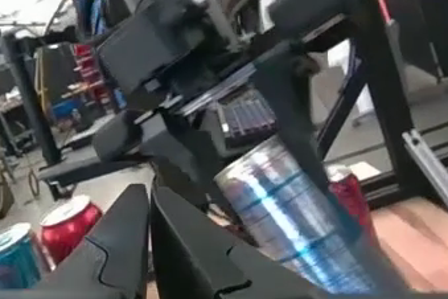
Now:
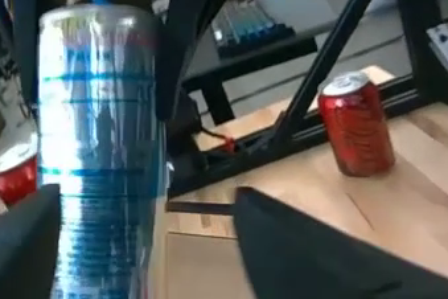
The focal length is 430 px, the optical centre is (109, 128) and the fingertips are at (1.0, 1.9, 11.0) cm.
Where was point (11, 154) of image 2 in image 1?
[57, 212]
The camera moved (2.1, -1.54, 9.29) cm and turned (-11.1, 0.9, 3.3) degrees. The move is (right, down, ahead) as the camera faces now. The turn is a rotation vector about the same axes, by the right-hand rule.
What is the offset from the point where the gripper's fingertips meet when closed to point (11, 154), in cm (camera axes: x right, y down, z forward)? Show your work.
In image 1: (57, 212)
Lens distortion: small
With the camera's turn undone = (57, 212) rotated by (11.1, -0.9, -3.3) degrees = (54, 131)
Parallax in x = 54 - 11 = 43 px
Pixels from centre = 54 - 109 = -55 px
Depth = (focal length · move right - pixels from centre · move ahead) / parallax = (430 · 2.1 - (-55) · 9.29) / 43 = (903 - (-510.95)) / 43 = 1413.95 / 43 = 32.9 cm
Right of the camera = (x - centre x) · depth / focal length = (11 - 109) · 32.9 / 430 = -7.5 cm
Down from the camera = (y - centre y) · depth / focal length = (154 - 128) · 32.9 / 430 = 2.0 cm
Offset = (right, down, depth) - fingertips = (-7.5, 2.0, 32.9) - (1.0, 1.9, 11.0) = (-8.5, 0.1, 21.9) cm
Would the fingertips close on that exact spot? no
